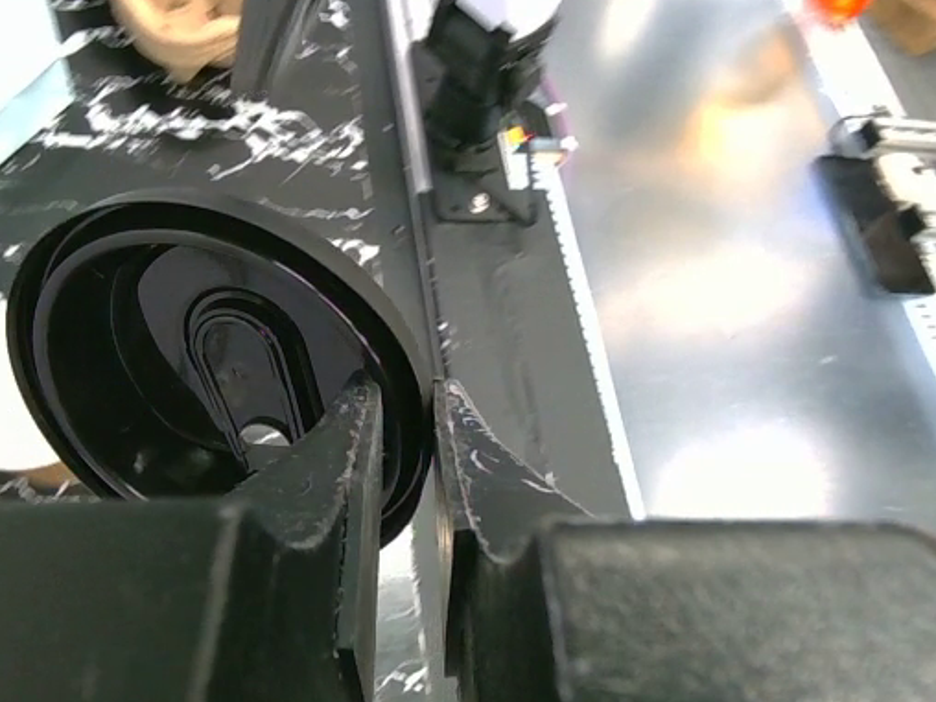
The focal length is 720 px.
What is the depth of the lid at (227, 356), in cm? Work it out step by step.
True size ~ 8.8 cm
Edge pixels: (7, 320), (431, 390)
Size in the image = sqrt((431 - 7)**2 + (390 - 320)**2) = 430 px
Depth = focal length * true size / size in the image = 720 * 8.8 / 430 = 14.7 cm
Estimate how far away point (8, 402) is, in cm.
36.2
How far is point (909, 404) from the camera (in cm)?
62.0
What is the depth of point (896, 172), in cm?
74.0
